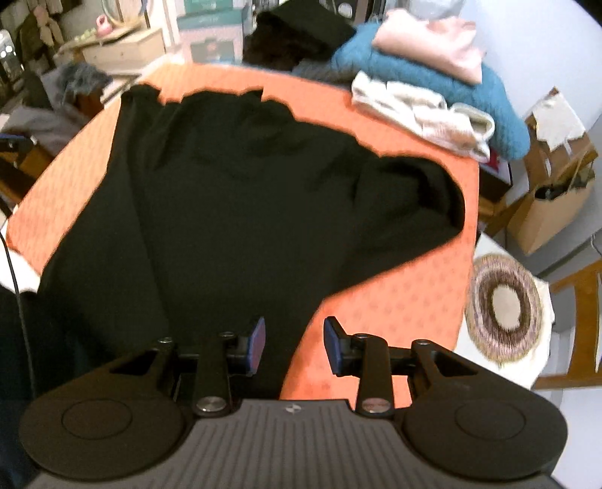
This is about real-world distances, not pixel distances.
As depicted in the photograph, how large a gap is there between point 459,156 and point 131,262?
1.876 ft

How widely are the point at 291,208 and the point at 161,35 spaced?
3032 mm

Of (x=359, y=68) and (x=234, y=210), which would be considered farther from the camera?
(x=359, y=68)

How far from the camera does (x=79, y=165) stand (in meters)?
0.40

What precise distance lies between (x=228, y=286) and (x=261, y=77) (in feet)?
1.56

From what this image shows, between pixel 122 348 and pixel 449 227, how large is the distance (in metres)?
0.45

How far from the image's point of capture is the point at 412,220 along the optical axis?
343mm

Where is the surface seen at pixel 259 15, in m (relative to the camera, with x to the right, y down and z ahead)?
(-0.066, -0.467, 0.397)

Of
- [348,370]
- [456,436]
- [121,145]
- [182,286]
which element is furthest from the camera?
[121,145]

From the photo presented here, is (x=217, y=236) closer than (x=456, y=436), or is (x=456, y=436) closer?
(x=456, y=436)

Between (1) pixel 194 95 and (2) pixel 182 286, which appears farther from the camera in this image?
(1) pixel 194 95

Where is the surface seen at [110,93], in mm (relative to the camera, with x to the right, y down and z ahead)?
(-1699, -1484, 1853)

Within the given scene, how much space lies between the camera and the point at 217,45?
1.701 feet

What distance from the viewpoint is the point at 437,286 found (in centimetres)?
32.4

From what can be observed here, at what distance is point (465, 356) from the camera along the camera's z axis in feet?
1.98

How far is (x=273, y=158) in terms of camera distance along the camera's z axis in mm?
389

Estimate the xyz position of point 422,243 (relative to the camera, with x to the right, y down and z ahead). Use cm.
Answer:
(17.1, -1.2, 33.9)

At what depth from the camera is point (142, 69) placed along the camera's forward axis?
2.02m

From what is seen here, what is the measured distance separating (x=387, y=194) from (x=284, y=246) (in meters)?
0.15

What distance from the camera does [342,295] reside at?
317 millimetres

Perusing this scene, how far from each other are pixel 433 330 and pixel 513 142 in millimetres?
384

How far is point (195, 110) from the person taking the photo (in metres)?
0.42

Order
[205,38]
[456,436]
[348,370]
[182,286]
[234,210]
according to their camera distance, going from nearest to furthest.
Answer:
[456,436] < [348,370] < [182,286] < [234,210] < [205,38]
